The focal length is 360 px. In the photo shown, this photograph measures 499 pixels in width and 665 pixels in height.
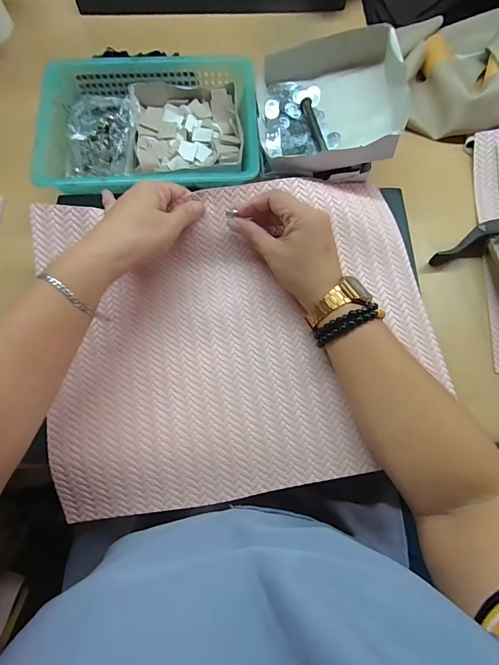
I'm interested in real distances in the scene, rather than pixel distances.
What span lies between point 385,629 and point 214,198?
1.169 feet

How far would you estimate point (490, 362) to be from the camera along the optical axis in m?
0.384

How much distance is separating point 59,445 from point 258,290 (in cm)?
24.6

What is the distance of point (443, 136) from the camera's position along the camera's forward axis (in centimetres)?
45.8

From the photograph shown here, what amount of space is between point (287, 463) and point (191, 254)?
0.234 m

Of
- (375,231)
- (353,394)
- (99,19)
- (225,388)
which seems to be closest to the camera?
(353,394)

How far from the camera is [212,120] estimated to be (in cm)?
44.1

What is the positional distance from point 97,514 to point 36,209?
0.304 m

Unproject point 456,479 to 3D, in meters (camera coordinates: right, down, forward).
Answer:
(0.151, 0.107, 0.261)

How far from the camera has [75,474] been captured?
335mm

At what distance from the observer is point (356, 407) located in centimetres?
31.7

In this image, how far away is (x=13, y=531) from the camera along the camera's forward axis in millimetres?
527

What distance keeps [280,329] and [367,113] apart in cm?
26.8

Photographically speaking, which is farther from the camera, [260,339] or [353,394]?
[260,339]

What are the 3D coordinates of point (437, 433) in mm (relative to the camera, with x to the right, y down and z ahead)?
(144, 78, 275)

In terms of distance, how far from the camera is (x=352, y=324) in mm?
314

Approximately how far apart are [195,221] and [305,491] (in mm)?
327

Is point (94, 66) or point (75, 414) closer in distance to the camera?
point (75, 414)

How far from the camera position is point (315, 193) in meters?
0.393

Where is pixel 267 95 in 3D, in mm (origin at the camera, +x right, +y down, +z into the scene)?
(21, -284, 429)

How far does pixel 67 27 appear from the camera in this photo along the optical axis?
0.528 metres

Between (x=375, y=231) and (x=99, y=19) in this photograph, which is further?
(x=99, y=19)

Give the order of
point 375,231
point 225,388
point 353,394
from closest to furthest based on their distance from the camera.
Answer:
point 353,394 < point 225,388 < point 375,231
